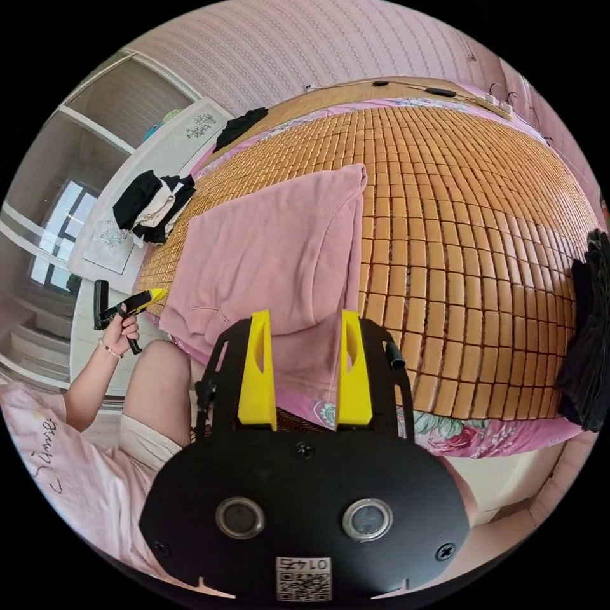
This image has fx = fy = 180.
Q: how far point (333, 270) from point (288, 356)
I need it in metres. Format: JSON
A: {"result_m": 0.125}
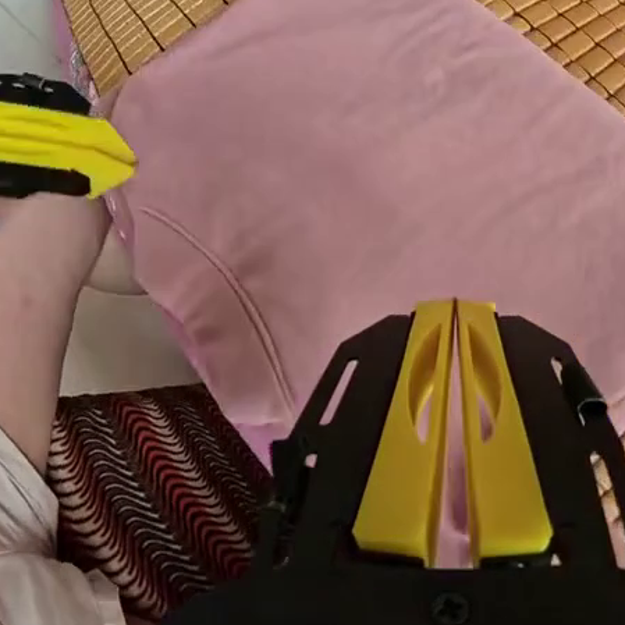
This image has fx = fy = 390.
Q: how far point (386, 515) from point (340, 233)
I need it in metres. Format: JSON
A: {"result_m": 0.216}
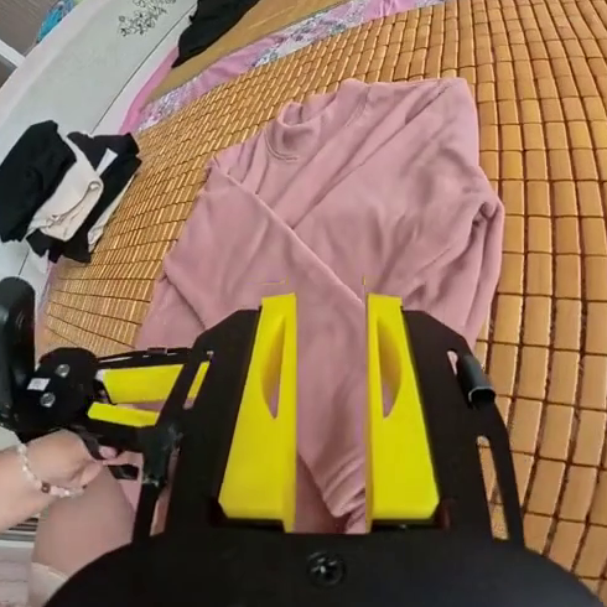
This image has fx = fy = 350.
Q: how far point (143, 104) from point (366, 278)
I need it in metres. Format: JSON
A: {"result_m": 1.396}
